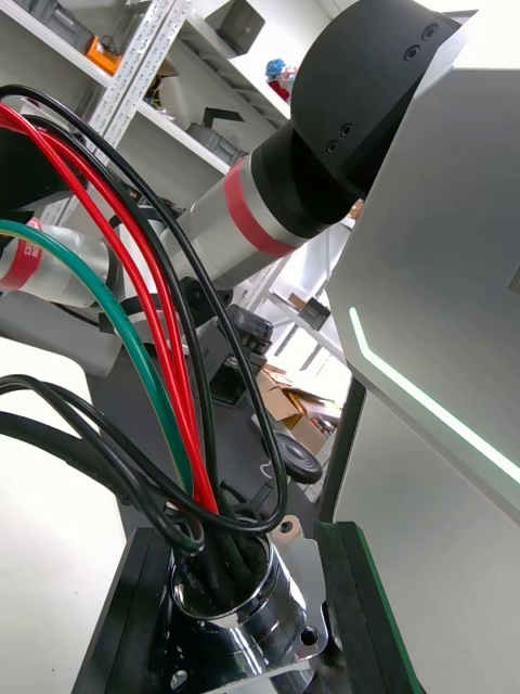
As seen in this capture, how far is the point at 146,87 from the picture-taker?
2077mm

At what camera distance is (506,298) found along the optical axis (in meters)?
0.132

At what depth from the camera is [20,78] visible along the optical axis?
2.182 m

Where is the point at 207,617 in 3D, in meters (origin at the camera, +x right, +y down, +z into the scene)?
(-0.010, 0.054, 0.084)

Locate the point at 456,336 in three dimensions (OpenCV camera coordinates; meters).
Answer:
(0.069, -0.003, 0.146)

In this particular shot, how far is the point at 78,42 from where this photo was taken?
6.600 ft

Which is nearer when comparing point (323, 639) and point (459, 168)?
point (323, 639)

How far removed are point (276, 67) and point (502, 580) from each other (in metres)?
2.655

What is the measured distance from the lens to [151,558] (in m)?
0.093

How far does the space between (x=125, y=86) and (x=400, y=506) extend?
2.428 metres

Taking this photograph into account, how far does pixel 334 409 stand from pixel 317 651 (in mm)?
3458

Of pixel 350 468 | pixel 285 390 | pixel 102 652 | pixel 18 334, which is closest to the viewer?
pixel 102 652

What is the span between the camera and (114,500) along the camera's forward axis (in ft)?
2.182

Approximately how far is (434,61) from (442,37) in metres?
0.061

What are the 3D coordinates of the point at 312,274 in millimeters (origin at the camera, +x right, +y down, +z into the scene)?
(458, -574, 3470)

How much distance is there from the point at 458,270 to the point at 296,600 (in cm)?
11.5

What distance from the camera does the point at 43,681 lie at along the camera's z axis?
0.400 m

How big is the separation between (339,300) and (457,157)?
0.235 feet

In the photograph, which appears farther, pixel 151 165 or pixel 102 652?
pixel 151 165

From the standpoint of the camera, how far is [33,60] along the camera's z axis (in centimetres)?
216.0

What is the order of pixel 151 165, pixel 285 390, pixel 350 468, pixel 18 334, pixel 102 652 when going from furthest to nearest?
pixel 285 390 > pixel 151 165 > pixel 18 334 > pixel 350 468 > pixel 102 652

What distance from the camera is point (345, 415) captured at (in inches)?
8.33

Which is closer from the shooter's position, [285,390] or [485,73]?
[485,73]
